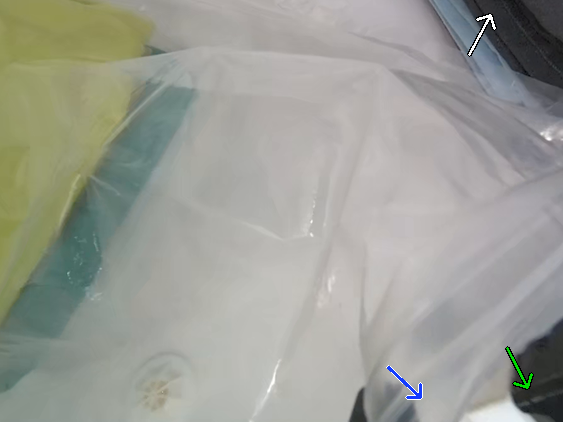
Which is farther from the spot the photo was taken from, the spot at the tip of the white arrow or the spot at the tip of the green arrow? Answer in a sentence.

Of the spot at the tip of the white arrow and the spot at the tip of the green arrow, the camera is farther from the spot at the tip of the white arrow.

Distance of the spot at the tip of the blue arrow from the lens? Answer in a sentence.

The range from the camera to the spot at the tip of the blue arrow is 144mm.

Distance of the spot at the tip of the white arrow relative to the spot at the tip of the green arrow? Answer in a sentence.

A straight line from the spot at the tip of the green arrow to the spot at the tip of the white arrow would be 231mm long.

